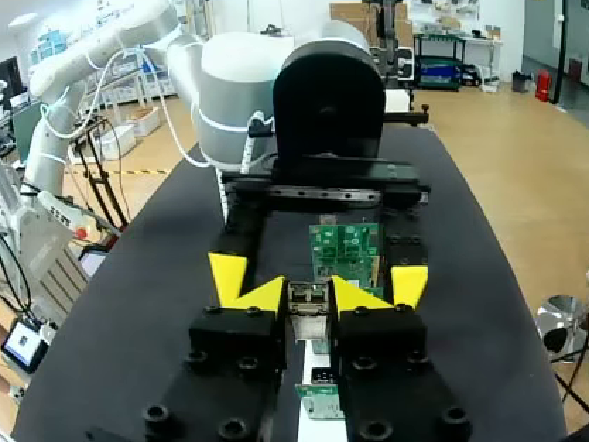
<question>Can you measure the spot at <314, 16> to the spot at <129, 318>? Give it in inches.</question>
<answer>Looks like 159 inches.</answer>
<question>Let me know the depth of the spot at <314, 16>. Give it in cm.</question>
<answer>The camera is 323 centimeters from the spot at <314, 16>.</answer>
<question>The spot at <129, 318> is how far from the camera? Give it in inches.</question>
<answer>Around 15 inches.</answer>
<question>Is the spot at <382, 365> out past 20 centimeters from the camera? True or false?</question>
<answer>false</answer>
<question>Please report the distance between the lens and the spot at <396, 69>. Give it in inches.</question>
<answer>Around 87 inches.</answer>
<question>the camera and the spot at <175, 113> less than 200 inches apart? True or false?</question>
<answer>true</answer>
